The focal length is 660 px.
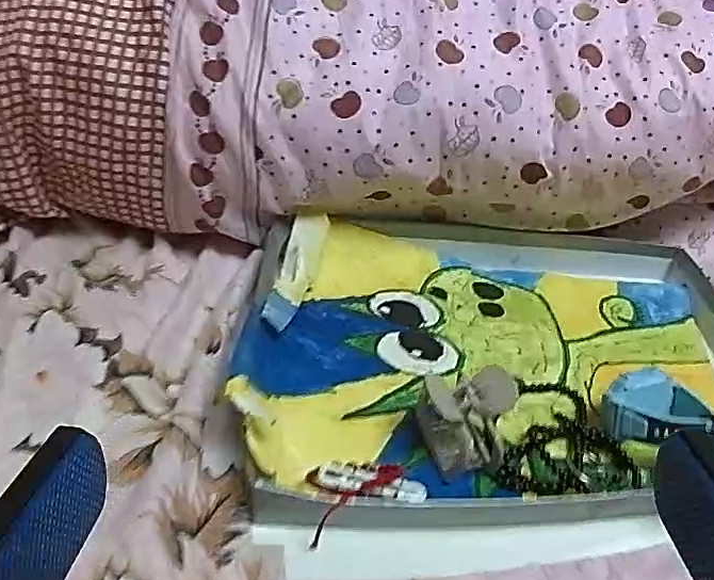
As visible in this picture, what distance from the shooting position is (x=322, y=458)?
35.3 centimetres

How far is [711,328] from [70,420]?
468 millimetres

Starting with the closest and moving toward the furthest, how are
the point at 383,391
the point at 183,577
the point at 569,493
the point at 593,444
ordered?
the point at 183,577 < the point at 569,493 < the point at 593,444 < the point at 383,391

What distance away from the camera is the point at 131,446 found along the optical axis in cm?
34.8

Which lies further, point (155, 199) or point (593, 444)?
point (155, 199)

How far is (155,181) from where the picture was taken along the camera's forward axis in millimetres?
447

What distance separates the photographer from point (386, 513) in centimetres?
31.1

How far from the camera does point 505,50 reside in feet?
1.413

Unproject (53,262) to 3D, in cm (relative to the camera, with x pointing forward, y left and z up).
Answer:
(46.8, 23.4, 1.8)

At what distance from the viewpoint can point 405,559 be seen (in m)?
0.310

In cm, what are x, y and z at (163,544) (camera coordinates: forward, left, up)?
(28.8, 9.2, -12.2)

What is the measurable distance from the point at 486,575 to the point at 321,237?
0.265m

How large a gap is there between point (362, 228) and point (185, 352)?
0.170 m

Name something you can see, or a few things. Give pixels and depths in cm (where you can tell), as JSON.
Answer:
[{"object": "dark bead necklace", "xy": [568, 451]}, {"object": "rolled pink quilt", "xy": [477, 41], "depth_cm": 43.1}, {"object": "silver clip", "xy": [461, 414], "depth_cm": 33.9}]

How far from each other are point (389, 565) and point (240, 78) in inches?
12.25

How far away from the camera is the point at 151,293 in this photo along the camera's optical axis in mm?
458

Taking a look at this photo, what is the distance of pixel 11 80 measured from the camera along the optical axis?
1.302ft

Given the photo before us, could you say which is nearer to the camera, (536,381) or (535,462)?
(535,462)
